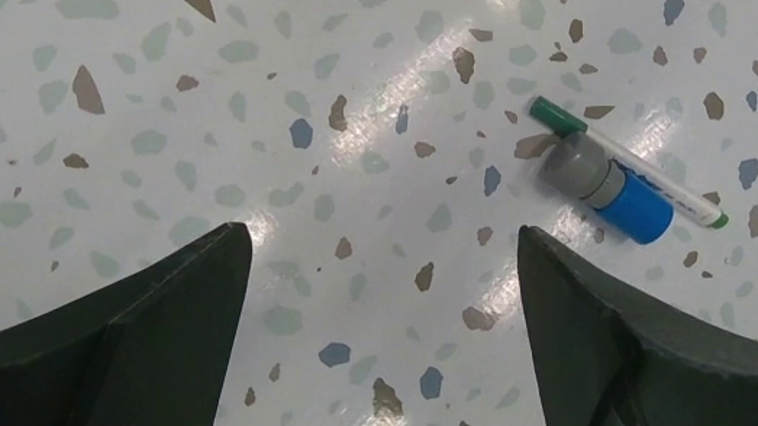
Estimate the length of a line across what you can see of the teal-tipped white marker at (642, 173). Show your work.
Real span ≈ 12.6 cm
Opposite edges: (532, 103), (724, 225)
Span in the image = √((724 - 532)² + (225 - 103)²) = 227 px
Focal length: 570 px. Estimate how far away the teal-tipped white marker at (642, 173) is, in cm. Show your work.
Depth = focal length × real span / span in the image = 570 × 12.6 / 227 = 31.6 cm
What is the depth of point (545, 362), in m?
0.120
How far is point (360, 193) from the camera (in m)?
0.297
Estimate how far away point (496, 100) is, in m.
0.310
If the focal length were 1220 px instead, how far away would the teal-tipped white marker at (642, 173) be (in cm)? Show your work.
Depth = focal length × real span / span in the image = 1220 × 12.6 / 227 = 67.7 cm
